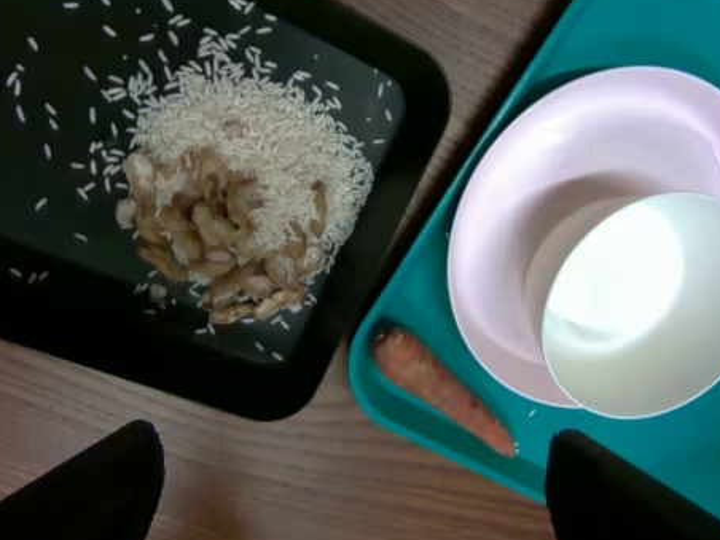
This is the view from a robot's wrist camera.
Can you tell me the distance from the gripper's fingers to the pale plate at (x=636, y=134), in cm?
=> The gap is 25.0 centimeters.
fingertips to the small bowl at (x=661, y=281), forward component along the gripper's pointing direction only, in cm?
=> 18.9 centimeters forward.
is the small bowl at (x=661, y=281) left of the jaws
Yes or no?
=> No.
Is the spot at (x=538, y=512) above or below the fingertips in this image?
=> The spot at (x=538, y=512) appears below the fingertips in the image.
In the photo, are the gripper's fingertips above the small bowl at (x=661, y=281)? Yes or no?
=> No.
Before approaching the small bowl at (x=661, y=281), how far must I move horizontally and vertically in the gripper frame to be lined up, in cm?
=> The gripper should go 17.4 centimeters right and 6.4 centimeters down.
